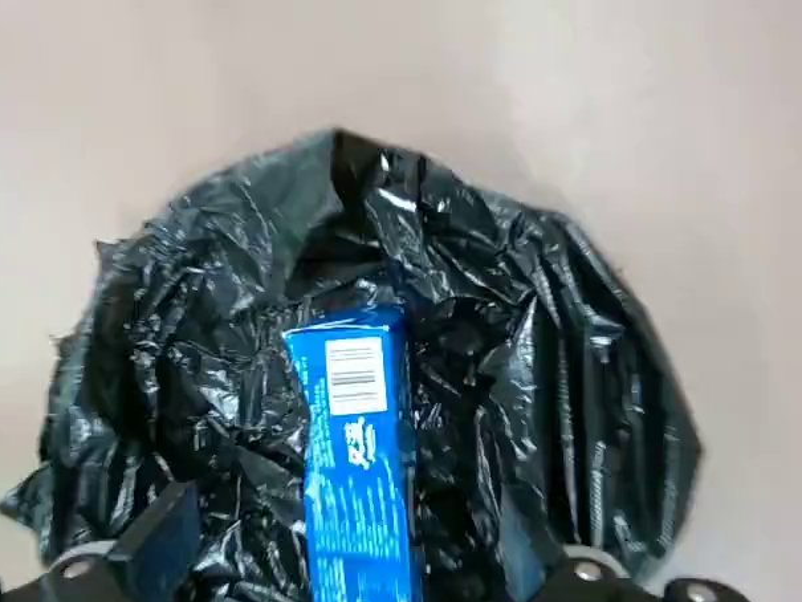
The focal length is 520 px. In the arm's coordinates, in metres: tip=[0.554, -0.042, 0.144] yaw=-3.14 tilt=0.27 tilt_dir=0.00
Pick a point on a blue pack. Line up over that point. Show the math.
Blue pack: pixel (349, 357)
Going straight down, the gripper lands at: (433, 390)
Offset right in the picture ≈ -0.030 m
Offset up in the picture ≈ 0.026 m
Picture right, in the arm's axes = (cos(yaw), sin(yaw)) = (cos(-3.14), sin(-3.14)) = (-1.000, -0.002)
Picture up, in the arm's axes = (-sin(yaw), cos(yaw)) = (0.002, -1.000)
Move = offset right × picture right + offset up × picture up = -0.030 × (-1.000, -0.002) + 0.026 × (0.002, -1.000) = (0.030, -0.026) m
New position = tip + move = (0.554, -0.042) + (0.030, -0.026) = (0.584, -0.068) m
Distance to move = √(0.030² + (-0.026)²) = 0.040 m
Lined up before moving (within 0.02 m)? 0.040 ≥ 0.02, so no
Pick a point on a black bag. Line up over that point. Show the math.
Black bag: pixel (553, 418)
Going straight down, the gripper lands at: (433, 390)
Offset right in the picture ≈ 0.061 m
Offset up in the picture ≈ -0.002 m
Picture right, in the arm's axes = (cos(yaw), sin(yaw)) = (cos(-3.14), sin(-3.14)) = (-1.000, -0.002)
Picture up, in the arm's axes = (-sin(yaw), cos(yaw)) = (0.002, -1.000)
Move = offset right × picture right + offset up × picture up = 0.061 × (-1.000, -0.002) + (-0.002) × (0.002, -1.000) = (-0.061, 0.002) m
New position = tip + move = (0.554, -0.042) + (-0.061, 0.002) = (0.493, -0.040) m
Distance to move = √((-0.061)² + 0.002²) = 0.061 m
Lined up before moving (within 0.02 m)? 0.061 ≥ 0.02, so no
